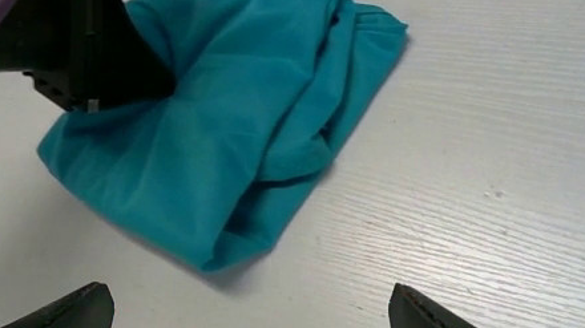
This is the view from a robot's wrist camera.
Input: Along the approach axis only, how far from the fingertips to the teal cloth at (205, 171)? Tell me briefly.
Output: 0.158 meters along the approach axis.
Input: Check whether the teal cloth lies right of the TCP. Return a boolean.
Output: false
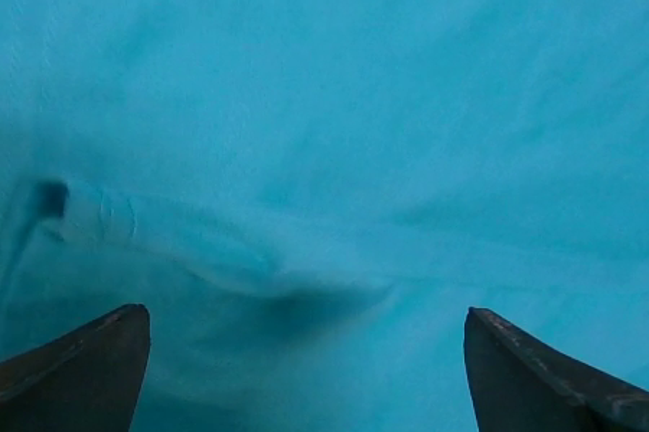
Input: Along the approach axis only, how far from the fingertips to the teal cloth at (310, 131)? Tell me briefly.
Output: 0.072 meters along the approach axis.
